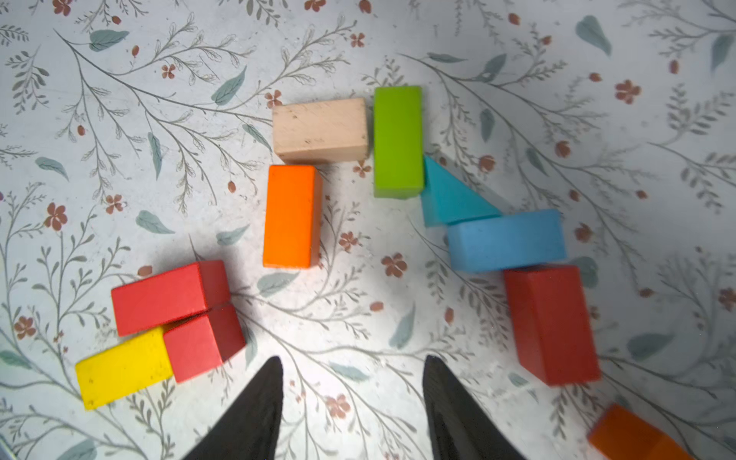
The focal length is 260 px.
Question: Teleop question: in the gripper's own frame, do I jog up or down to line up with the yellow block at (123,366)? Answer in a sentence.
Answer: In the tool frame, pointing straight at the yellow block at (123,366) requires the gripper to move down.

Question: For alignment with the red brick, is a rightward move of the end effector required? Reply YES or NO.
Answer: YES

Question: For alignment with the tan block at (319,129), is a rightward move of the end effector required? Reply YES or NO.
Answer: NO

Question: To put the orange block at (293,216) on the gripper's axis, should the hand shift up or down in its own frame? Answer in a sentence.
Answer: In the gripper frame, pointing straight at the orange block at (293,216) requires the gripper to move up.

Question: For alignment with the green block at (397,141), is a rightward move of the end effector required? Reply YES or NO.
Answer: YES

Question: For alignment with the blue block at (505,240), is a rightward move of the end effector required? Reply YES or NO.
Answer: YES

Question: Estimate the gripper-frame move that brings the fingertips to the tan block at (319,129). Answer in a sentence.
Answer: In the end effector's frame, the offset from the fingertips to the tan block at (319,129) is 2.4 centimeters to the left, 6.6 centimeters up and 10.6 centimeters forward.

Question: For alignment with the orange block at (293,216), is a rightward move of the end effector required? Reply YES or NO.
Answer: NO

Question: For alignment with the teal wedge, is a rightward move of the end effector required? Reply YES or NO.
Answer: YES

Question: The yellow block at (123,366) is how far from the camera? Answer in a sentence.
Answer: Judging by eye, the yellow block at (123,366) is 15.3 centimeters from the camera.

